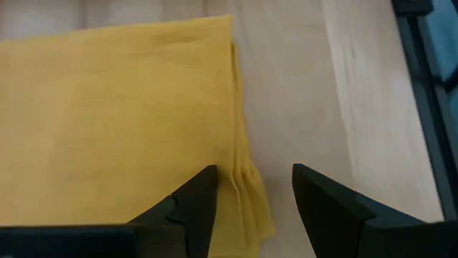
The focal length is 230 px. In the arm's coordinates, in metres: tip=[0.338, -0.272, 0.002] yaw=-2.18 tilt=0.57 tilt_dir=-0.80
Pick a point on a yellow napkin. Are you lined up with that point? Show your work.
Yellow napkin: pixel (122, 115)
Where the gripper would land: (252, 172)
Error right in the image ≈ -0.063 m
Error up in the image ≈ 0.028 m
Image right, in the arm's axes = (cos(yaw), sin(yaw)) = (cos(-2.18), sin(-2.18)) = (-0.572, -0.820)
Image up, in the arm's axes = (-sin(yaw), cos(yaw)) = (0.820, -0.572)
Move = error right * image right + error up * image up = -0.063 * (-0.572, -0.820) + 0.028 * (0.820, -0.572) = (0.059, 0.036) m
Target = tip + move = (0.338, -0.272) + (0.059, 0.036) = (0.397, -0.236) m
Distance to move = sqrt(0.059^2 + 0.036^2) = 0.069 m
Lined up (within 0.02 m)? 0.069 >= 0.02, so no
